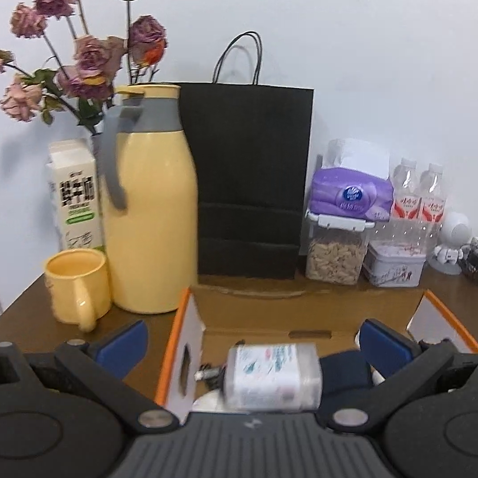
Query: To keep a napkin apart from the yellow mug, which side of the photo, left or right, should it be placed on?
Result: right
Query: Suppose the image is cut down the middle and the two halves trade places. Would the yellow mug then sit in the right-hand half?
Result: yes
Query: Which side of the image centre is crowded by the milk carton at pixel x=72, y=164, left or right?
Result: left
